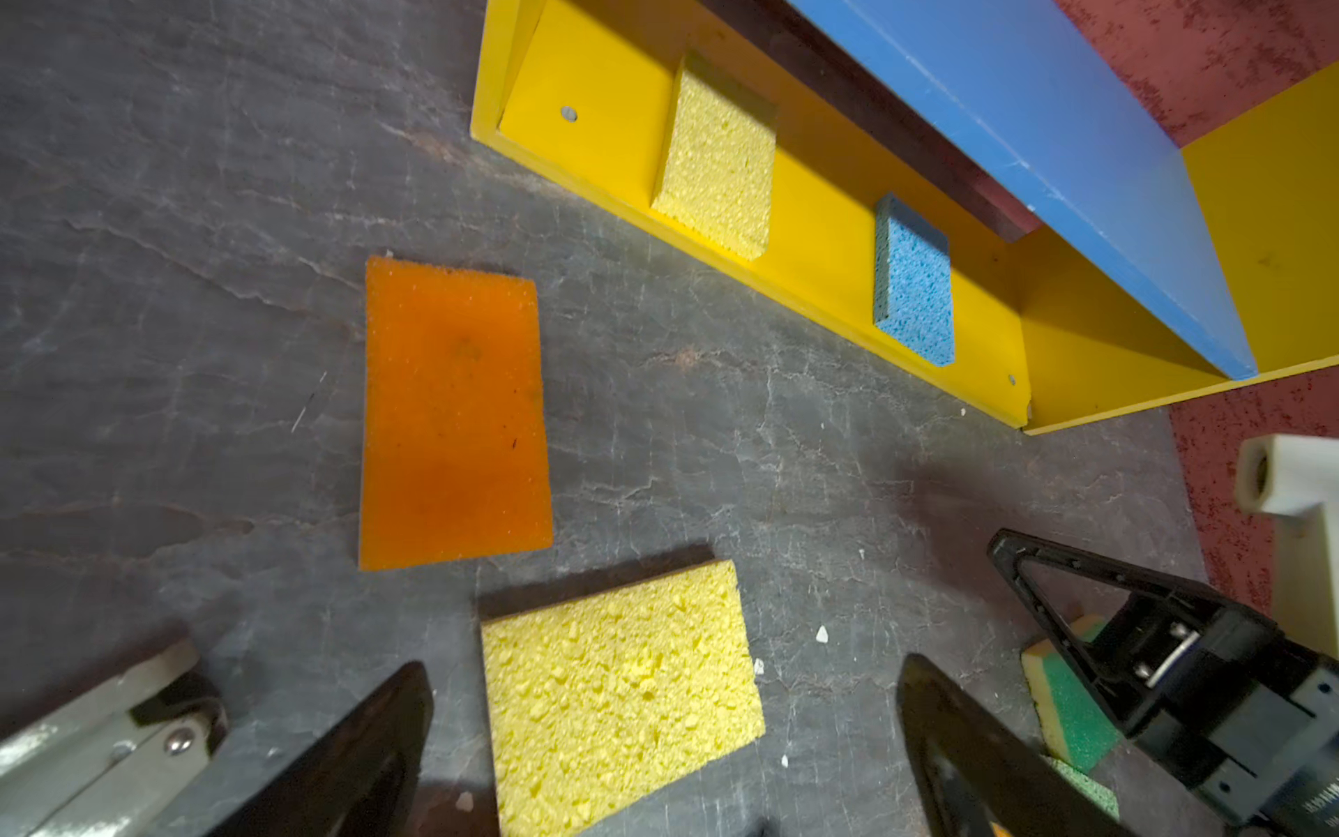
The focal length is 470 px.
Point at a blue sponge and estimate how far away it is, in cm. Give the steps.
Location: (913, 286)
Edges: (907, 206), (915, 352)
Apparent size = √((915 - 907)² + (352 - 206)²) = 146 px
Real size ≈ 12.2 cm
Depth = focal length × real size / apparent size = 470 × 12.2 / 146 = 39.3 cm
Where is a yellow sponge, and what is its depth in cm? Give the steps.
Location: (625, 699)
Edges: (492, 737), (753, 668)
Apparent size = √((753 - 492)² + (737 - 668)²) = 270 px
Real size ≈ 11.8 cm
Depth = focal length × real size / apparent size = 470 × 11.8 / 270 = 20.5 cm
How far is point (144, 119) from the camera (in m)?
0.18
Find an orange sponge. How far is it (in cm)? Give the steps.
Location: (457, 498)
Edges: (456, 270), (456, 559)
Apparent size = 559 - 270 = 289 px
Real size ≈ 11.3 cm
Depth = focal length × real size / apparent size = 470 × 11.3 / 289 = 18.4 cm
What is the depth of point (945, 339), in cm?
36.8
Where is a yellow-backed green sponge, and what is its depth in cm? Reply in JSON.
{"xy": [1081, 736], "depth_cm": 33.0}
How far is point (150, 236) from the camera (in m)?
0.17
